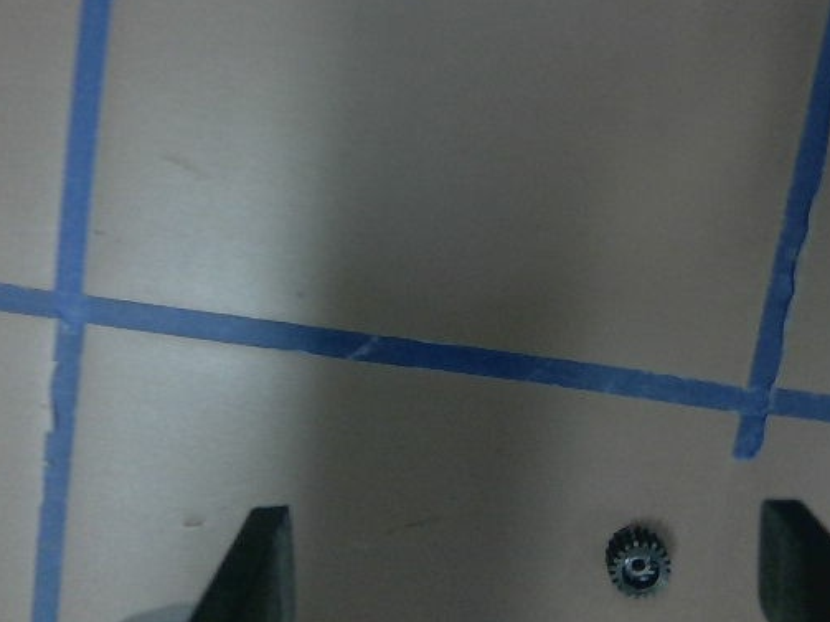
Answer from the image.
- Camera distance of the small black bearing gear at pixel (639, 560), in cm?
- The small black bearing gear at pixel (639, 560) is at a depth of 27.4 cm.
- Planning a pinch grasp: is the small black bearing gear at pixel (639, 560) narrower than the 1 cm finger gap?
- No
